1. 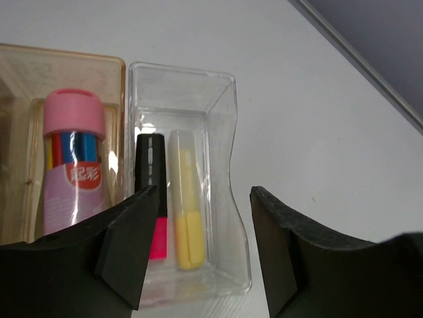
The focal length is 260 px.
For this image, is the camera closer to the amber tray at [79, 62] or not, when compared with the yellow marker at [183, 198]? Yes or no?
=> yes
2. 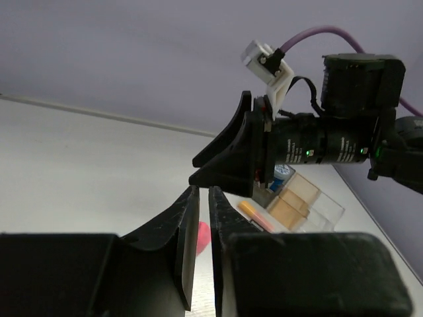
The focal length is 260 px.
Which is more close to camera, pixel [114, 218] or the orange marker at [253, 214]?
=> pixel [114, 218]
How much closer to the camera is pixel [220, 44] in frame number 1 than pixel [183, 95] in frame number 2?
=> 48.4 cm
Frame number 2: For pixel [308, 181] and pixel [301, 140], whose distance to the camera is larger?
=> pixel [308, 181]
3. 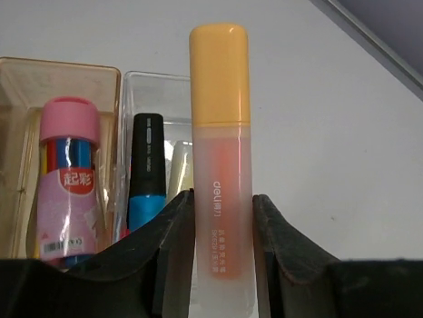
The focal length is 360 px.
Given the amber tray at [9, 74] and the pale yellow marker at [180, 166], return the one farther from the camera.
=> the pale yellow marker
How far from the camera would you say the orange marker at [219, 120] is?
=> about 13.8 cm
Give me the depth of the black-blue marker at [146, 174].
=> about 26.9 cm
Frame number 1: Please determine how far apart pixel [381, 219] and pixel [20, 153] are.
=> about 36.4 cm
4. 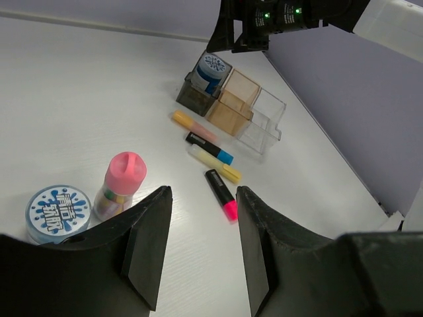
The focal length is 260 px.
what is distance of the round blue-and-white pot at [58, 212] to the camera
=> about 27.9 cm
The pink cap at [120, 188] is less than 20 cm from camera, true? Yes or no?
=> no
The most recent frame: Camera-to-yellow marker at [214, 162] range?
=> about 50.8 cm
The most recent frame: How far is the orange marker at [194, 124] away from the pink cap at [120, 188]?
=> about 27.5 cm
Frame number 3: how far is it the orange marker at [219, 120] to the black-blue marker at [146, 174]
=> about 14.3 cm
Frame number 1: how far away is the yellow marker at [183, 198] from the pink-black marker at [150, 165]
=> about 3.9 cm
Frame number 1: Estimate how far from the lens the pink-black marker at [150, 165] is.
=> about 21.3 cm
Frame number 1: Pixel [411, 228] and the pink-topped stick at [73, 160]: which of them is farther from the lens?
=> pixel [411, 228]
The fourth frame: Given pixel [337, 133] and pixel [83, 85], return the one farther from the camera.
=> pixel [337, 133]
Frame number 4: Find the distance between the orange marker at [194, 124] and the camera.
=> about 53.3 cm
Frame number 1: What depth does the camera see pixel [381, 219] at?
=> about 29.6 cm
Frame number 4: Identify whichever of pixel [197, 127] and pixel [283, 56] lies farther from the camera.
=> pixel [283, 56]
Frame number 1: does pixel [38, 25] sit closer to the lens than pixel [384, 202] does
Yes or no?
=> yes
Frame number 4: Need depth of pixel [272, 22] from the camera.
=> about 43.2 cm
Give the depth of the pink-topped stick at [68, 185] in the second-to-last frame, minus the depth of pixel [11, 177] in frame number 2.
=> -23.4 cm
